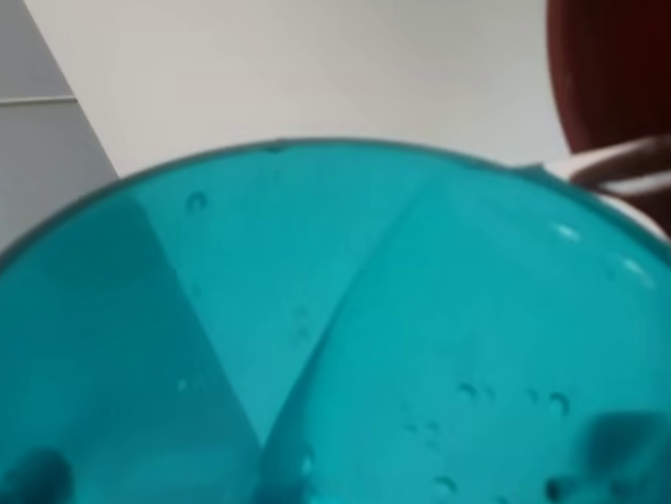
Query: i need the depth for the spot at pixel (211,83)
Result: ~36.3 cm.
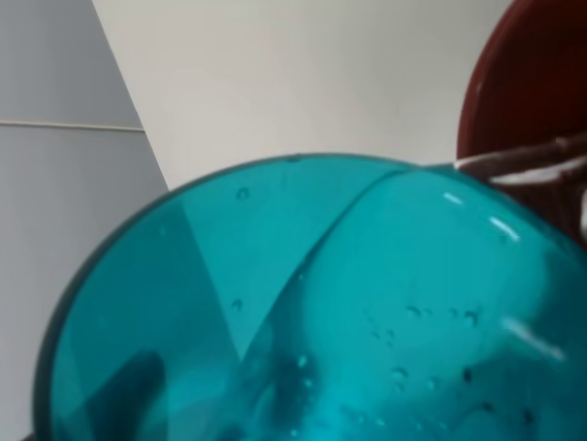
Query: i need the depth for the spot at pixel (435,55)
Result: ~24.4 cm.
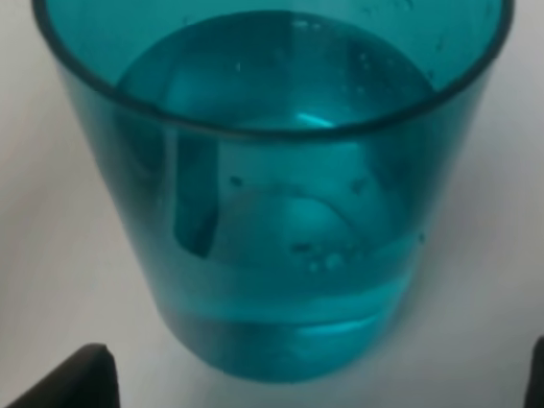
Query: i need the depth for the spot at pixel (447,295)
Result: ~17.0 cm.
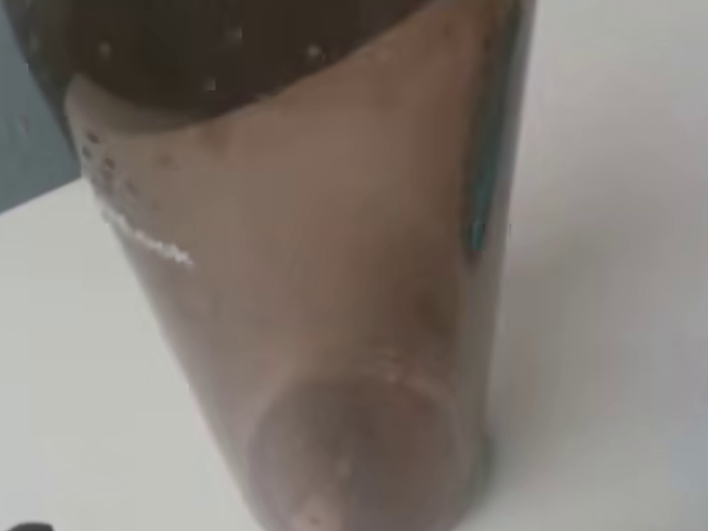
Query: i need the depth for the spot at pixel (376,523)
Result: ~23.1 cm.
